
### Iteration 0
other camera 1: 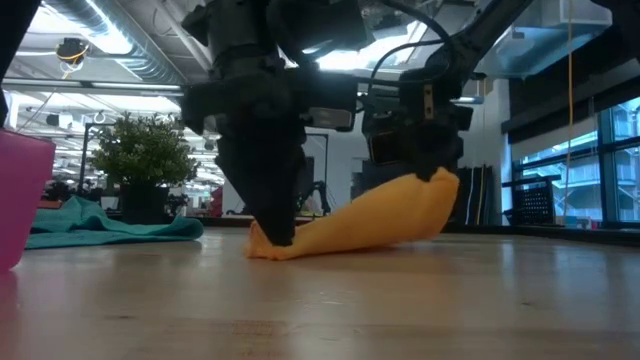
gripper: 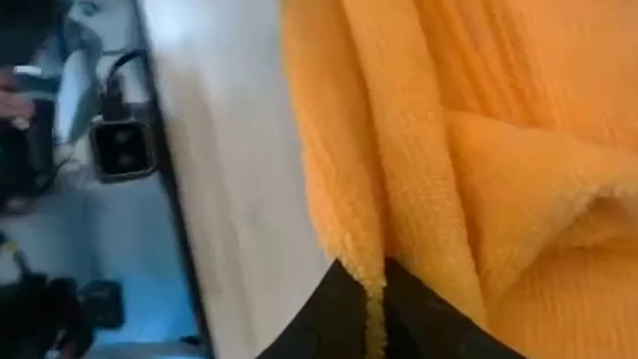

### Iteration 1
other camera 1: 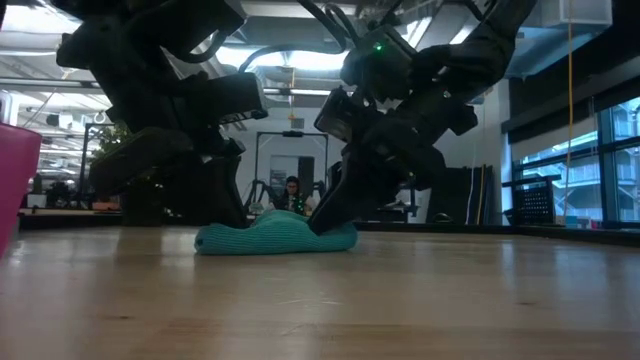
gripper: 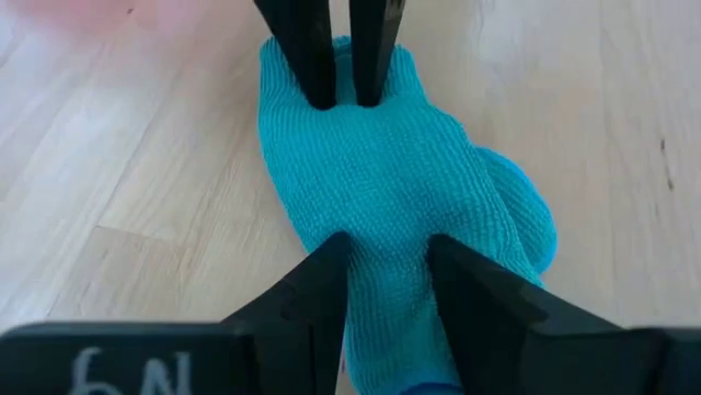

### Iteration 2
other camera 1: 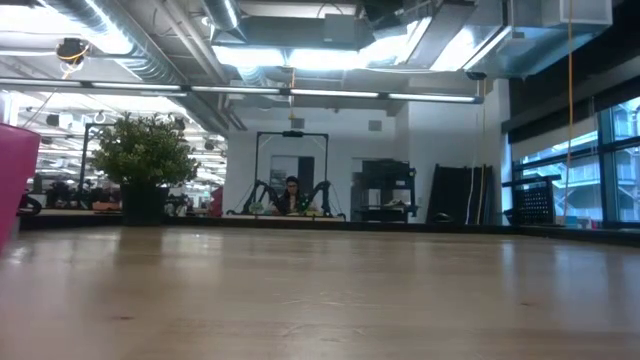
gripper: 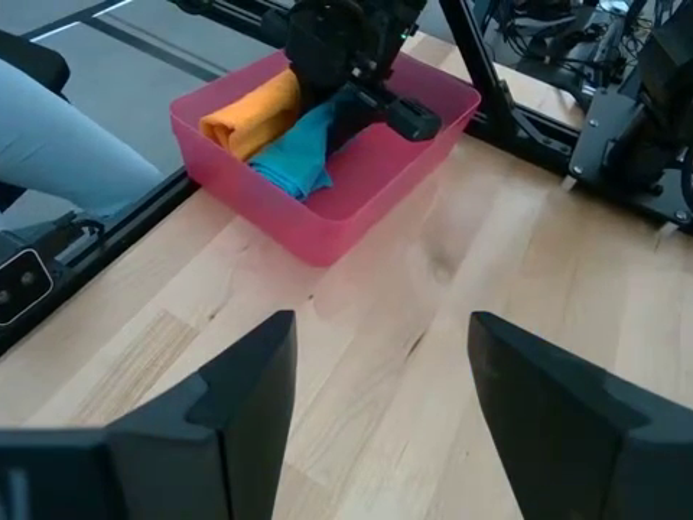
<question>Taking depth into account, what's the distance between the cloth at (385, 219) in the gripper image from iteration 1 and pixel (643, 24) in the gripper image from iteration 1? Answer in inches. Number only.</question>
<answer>6.5</answer>
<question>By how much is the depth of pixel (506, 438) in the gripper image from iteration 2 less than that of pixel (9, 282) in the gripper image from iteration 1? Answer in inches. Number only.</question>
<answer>1.7</answer>
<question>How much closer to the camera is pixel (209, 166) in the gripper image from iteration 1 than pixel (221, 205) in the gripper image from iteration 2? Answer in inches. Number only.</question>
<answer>10.4</answer>
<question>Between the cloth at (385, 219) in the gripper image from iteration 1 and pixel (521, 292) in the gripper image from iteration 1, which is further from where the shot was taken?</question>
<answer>cloth at (385, 219) in the gripper image from iteration 1</answer>
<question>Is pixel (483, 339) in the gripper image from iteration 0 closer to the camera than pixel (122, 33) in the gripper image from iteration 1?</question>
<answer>yes</answer>
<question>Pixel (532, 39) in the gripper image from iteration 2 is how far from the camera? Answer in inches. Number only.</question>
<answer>81.1</answer>
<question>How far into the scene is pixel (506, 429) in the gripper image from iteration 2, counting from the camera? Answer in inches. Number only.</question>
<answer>3.4</answer>
